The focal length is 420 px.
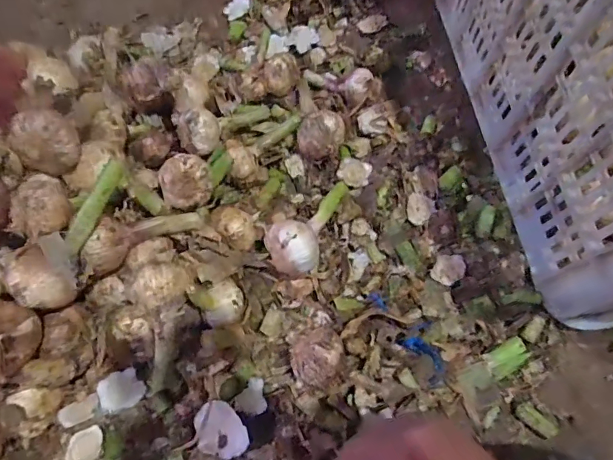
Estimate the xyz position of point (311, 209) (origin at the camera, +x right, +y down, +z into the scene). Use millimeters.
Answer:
(6, -22, 470)

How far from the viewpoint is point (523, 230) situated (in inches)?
18.78

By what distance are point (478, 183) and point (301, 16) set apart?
1.095ft

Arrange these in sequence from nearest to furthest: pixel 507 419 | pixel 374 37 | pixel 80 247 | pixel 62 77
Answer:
pixel 80 247
pixel 507 419
pixel 62 77
pixel 374 37

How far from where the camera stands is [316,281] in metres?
0.444

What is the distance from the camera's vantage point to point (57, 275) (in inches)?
13.52

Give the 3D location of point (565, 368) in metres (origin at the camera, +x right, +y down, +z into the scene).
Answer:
(0.268, 0.144, 0.440)

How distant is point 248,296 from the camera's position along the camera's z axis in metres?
0.444

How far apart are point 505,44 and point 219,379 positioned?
1.498 ft

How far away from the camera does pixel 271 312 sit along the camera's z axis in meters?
0.425

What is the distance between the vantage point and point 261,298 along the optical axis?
0.450m

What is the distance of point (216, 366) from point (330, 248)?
16.8 centimetres

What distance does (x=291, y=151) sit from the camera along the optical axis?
1.724 feet

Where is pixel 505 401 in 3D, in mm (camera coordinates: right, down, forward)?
(201, 173, 428)

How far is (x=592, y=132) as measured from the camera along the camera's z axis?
1.147ft

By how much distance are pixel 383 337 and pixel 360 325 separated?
0.99 inches

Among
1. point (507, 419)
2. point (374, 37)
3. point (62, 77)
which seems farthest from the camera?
point (374, 37)

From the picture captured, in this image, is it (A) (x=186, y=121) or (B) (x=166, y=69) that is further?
(B) (x=166, y=69)

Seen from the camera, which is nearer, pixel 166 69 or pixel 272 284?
pixel 272 284

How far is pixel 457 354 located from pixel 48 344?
0.384 meters

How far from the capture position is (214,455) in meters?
0.375

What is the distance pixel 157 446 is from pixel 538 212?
445 mm

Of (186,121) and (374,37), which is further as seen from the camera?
(374,37)
